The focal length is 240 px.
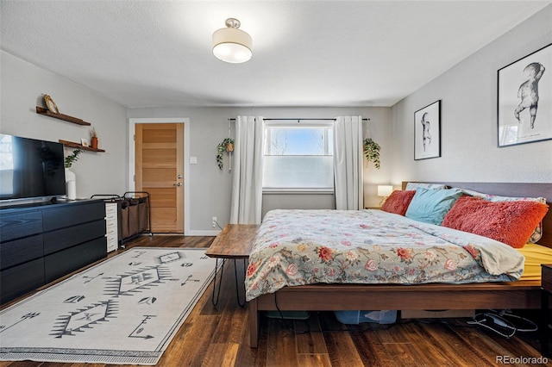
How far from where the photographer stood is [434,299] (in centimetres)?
155

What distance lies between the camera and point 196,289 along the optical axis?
229 cm

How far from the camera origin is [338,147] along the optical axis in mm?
4203

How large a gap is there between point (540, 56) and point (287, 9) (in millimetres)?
1930

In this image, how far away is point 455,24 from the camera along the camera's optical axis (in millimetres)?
2029

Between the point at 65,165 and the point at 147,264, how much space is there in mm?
1644

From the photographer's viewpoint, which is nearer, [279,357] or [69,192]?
[279,357]

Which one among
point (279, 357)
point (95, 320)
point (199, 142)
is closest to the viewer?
point (279, 357)

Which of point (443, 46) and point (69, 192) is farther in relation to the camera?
point (69, 192)

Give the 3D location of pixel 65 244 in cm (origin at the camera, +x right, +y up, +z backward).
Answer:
(-228, -66, -262)

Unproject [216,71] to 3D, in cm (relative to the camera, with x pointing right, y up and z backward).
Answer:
(-72, 136, -295)

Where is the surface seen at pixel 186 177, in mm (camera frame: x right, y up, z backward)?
(-1626, 118, -4418)

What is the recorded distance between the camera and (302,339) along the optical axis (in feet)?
5.26

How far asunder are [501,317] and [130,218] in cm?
452

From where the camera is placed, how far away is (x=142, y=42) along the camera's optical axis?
91.4 inches

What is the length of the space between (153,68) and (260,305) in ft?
9.36

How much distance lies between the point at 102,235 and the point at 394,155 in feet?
15.2

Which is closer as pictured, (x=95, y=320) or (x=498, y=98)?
(x=95, y=320)

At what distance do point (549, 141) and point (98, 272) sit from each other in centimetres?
425

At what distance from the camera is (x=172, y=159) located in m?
4.42

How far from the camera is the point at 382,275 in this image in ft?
4.99

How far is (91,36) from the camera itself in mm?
2221

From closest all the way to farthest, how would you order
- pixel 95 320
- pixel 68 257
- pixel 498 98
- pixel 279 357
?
pixel 279 357
pixel 95 320
pixel 498 98
pixel 68 257
